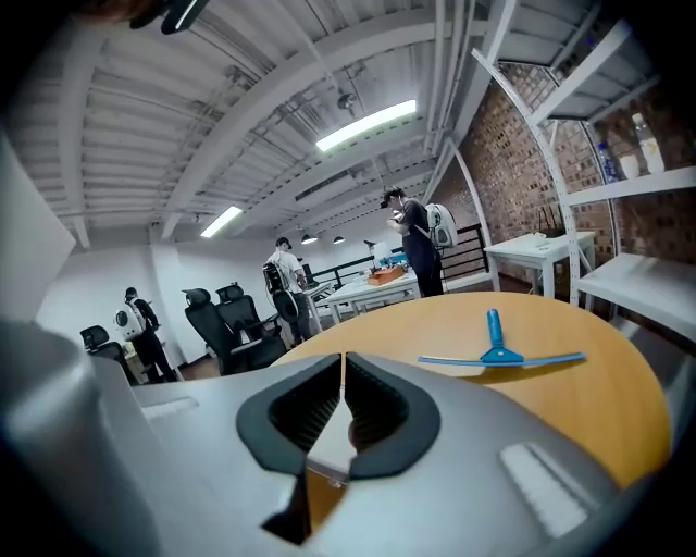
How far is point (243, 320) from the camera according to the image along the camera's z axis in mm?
1505

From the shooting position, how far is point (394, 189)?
1.299 m

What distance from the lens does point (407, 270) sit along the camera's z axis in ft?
4.725

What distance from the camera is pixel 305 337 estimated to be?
6.492ft

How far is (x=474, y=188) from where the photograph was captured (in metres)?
1.992

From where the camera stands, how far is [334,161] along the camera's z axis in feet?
8.128

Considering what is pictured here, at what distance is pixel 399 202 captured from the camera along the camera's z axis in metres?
1.308

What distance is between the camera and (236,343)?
4.012 ft

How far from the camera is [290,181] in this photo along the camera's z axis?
2743 millimetres

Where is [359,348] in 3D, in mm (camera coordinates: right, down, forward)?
(37, 240, 514)
